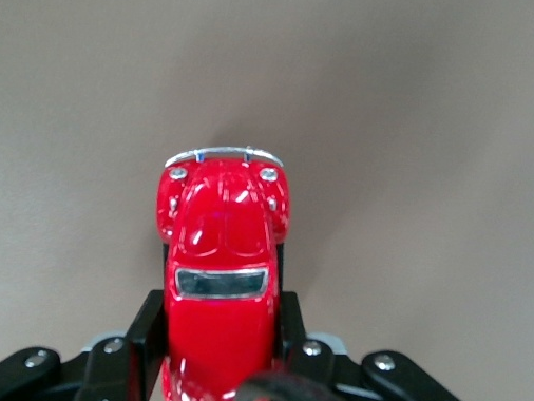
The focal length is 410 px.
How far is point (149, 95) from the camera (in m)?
0.186
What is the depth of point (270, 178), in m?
0.151
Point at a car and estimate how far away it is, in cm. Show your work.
Pixel: (222, 215)
Edges: (165, 281), (281, 281)
Size in the image = 281 - 165 = 116 px
True size ≈ 3.9 cm
Distance = focal length · true size / size in the image = 410 · 3.9 / 116 = 13.8 cm
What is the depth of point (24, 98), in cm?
17.8
